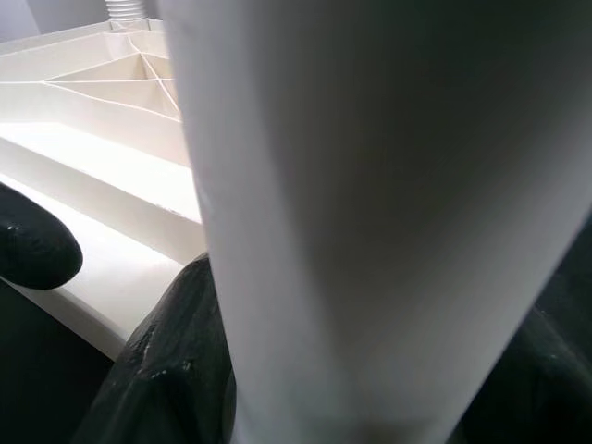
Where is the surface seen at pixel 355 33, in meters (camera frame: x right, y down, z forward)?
(0.006, -0.020, 0.040)

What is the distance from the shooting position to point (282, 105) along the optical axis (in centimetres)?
4.7

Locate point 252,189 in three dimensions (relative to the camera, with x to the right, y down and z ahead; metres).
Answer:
(-0.006, -0.004, 0.055)

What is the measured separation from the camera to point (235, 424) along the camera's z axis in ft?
0.211

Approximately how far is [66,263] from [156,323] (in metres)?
0.050

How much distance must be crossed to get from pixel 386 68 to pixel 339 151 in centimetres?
1.1

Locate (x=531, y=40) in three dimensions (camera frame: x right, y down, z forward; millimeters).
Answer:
(25, -19, 39)

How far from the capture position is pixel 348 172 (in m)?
0.048

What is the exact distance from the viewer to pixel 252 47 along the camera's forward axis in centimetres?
4.1

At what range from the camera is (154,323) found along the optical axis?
0.063m

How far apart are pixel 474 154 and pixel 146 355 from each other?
0.182ft

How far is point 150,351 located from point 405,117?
5.0 cm

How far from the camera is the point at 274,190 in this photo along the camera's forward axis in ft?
0.173

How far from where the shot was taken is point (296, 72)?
0.044 m

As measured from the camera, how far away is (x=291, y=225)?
0.176 ft

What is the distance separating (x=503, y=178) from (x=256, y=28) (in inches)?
1.42

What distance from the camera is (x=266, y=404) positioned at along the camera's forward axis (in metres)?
0.061

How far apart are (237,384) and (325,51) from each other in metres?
0.053
